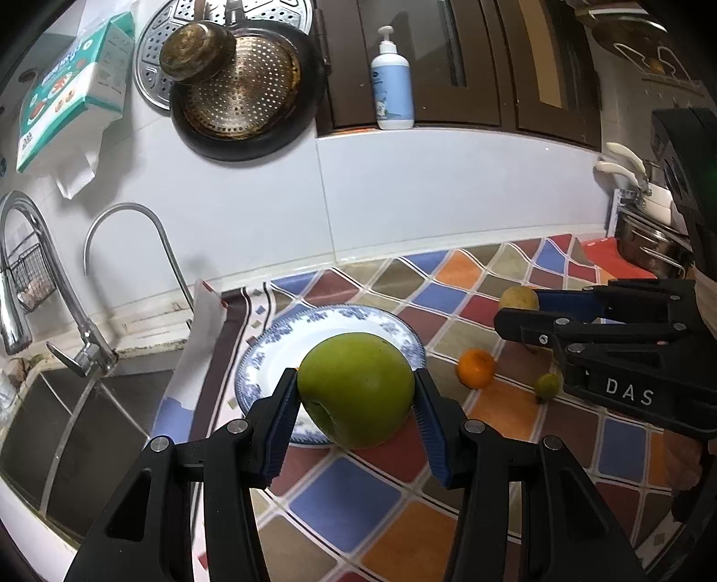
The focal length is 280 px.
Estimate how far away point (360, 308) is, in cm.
38.4
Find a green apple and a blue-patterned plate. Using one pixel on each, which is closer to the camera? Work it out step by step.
Green apple: at (354, 383), depth ~ 9.0 cm
Blue-patterned plate: at (282, 346), depth ~ 34.4 cm
Depths: 9.0 < 34.4
Closer: green apple
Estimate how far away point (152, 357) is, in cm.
38.9
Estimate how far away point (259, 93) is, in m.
0.257
